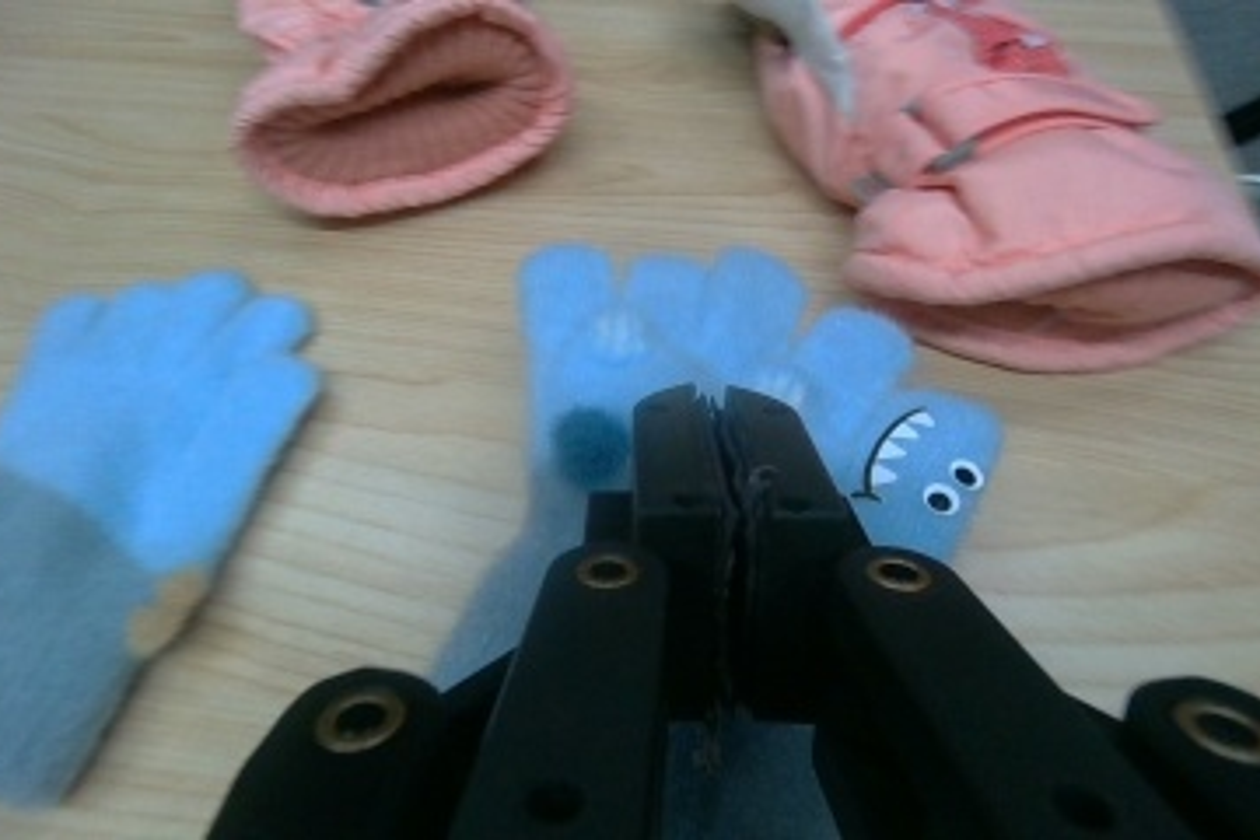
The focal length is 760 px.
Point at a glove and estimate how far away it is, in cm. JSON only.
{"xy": [1062, 253], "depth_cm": 16.7}
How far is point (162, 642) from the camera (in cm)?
15.2
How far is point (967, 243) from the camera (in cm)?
17.5
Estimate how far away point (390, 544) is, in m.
0.17
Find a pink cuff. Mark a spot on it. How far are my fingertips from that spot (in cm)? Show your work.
Where the fingertips would meet: pixel (692, 463), depth ≈ 11.2 cm
Pink cuff: pixel (407, 96), depth ≈ 22.6 cm
Ahead = object depth - fingertip depth = 22.6 - 11.2 = 11.4 cm
Right of the fingertips ≈ -7.6 cm
Down from the fingertips ≈ -10.3 cm
Straight-line distance = sqrt(ahead^2 + right^2 + down^2) = sqrt(11.4^2 + (-7.6)^2 + (-10.3)^2) = 17.1 cm
